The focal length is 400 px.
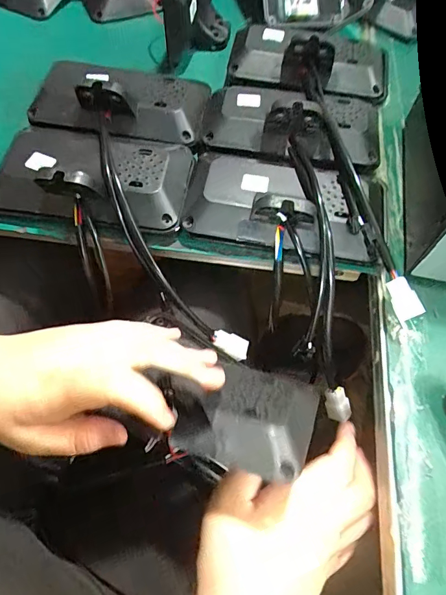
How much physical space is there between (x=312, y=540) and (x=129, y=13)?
563mm

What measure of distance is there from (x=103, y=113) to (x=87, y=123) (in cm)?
1.8

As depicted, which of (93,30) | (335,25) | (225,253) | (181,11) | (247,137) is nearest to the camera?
(225,253)

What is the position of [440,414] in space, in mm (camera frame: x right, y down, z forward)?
(147, 79, 270)

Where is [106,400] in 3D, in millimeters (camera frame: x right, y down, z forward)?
(-62, 55, 211)

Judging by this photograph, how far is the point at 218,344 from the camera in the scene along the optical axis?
0.339 meters

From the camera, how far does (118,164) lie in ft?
1.052

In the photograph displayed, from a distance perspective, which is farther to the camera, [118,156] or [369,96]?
[369,96]

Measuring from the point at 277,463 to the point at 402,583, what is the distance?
0.101 meters

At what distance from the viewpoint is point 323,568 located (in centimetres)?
25.5

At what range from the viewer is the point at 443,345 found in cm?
29.6

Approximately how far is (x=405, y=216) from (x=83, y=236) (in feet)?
0.905

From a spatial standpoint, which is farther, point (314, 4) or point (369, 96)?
point (314, 4)

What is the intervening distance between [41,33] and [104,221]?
33.7 cm

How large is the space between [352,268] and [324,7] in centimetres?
34.9

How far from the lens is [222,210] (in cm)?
30.6

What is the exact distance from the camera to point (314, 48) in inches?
15.00

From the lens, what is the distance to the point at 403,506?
0.240 m

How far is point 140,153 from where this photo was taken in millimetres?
320

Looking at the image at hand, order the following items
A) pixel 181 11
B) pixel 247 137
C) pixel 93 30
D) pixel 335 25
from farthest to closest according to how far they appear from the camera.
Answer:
pixel 93 30 → pixel 335 25 → pixel 181 11 → pixel 247 137

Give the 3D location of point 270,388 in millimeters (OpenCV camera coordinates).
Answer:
(31, 59, 258)

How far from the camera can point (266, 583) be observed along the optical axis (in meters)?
0.244

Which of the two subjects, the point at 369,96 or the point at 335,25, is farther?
the point at 335,25
